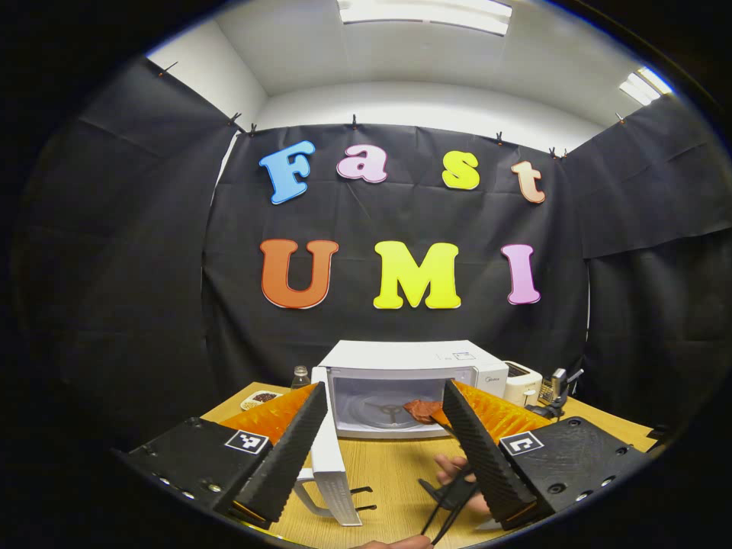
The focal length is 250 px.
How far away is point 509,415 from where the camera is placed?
82mm

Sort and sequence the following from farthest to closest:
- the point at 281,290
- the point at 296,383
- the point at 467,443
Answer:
the point at 281,290, the point at 296,383, the point at 467,443

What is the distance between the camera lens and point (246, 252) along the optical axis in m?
0.861

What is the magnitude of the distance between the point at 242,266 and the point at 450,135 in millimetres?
1184

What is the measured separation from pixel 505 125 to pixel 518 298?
3.933 ft

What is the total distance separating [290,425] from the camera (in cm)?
8.7

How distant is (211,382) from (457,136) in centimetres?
169.2

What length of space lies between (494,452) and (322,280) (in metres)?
0.850

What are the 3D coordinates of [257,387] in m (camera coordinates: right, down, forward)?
(-0.396, 0.446, 0.714)

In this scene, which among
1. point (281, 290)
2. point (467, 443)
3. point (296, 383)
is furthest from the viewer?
point (281, 290)

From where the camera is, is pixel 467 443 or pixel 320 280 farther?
pixel 320 280

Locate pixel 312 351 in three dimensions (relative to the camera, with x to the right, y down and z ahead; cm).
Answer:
(-19.9, 31.2, 82.8)

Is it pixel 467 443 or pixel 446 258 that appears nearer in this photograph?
pixel 467 443

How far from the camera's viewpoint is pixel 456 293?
0.877 metres

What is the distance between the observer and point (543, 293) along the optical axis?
835 mm

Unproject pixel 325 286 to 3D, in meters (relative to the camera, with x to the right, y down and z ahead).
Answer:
(-0.149, 0.048, 0.878)

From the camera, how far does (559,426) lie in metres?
0.054

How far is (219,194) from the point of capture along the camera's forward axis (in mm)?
864

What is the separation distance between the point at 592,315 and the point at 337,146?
1495mm

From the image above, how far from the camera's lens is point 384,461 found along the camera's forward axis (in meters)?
0.362

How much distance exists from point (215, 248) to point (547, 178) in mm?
1616

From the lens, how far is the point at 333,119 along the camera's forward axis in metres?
1.027

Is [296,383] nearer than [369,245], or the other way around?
[296,383]
